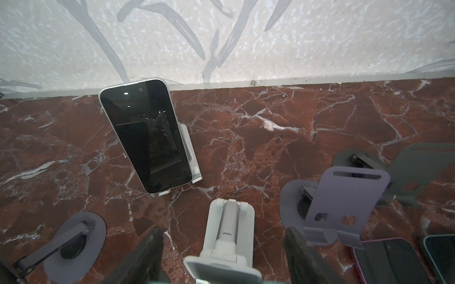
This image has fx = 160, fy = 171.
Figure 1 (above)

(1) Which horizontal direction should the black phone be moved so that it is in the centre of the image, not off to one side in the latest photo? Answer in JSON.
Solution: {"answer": "right"}
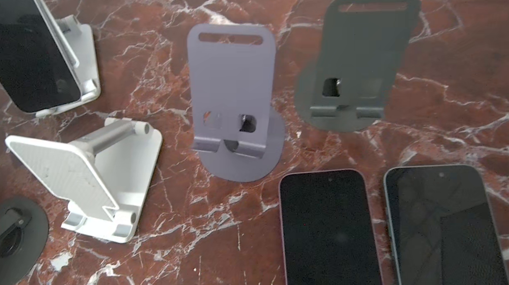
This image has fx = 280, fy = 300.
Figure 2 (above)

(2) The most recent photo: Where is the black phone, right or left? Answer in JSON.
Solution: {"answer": "right"}
